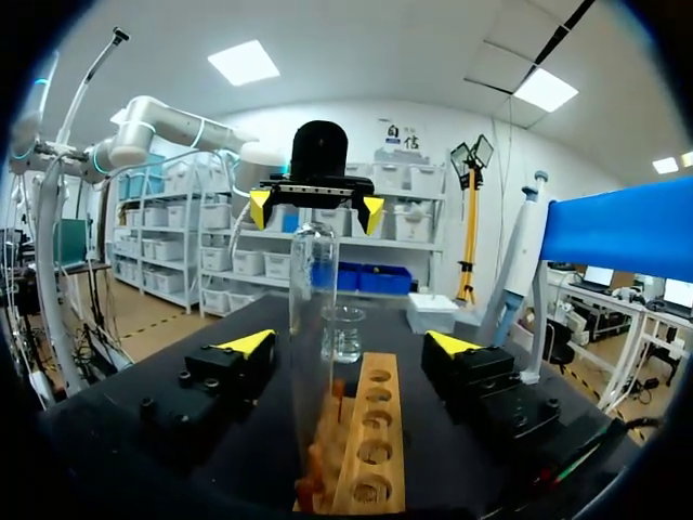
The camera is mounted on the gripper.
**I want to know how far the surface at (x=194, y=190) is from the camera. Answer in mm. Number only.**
2052

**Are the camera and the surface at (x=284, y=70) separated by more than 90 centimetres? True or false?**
true

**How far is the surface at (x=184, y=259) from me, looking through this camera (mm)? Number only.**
2008

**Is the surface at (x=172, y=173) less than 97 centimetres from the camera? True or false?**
false

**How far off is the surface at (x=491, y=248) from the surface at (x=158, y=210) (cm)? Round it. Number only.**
402

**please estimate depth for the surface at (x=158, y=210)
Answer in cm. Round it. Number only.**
214

